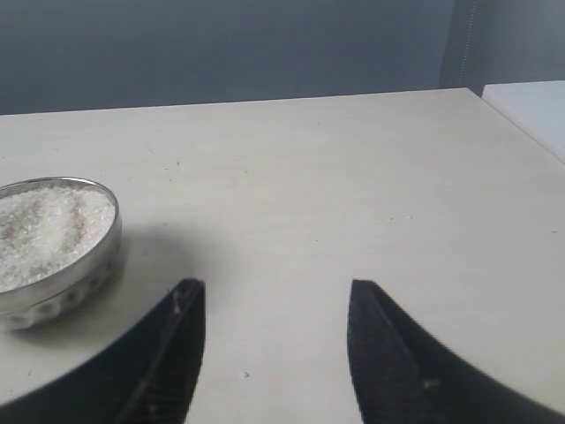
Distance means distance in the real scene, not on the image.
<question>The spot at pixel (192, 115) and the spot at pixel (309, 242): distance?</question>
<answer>approx 322 mm</answer>
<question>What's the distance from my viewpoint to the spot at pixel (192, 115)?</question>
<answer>Somewhere near 633 mm.</answer>
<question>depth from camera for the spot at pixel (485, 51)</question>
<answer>About 982 mm from the camera.</answer>
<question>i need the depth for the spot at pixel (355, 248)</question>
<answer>About 392 mm from the camera.</answer>
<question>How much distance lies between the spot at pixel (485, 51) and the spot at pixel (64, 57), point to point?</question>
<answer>Around 880 mm, point to point.</answer>
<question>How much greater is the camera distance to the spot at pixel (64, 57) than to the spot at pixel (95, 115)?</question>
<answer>The spot at pixel (64, 57) sits 179 mm further back.</answer>
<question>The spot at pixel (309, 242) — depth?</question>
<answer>400 mm.</answer>
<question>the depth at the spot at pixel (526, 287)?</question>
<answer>That's 350 mm.</answer>
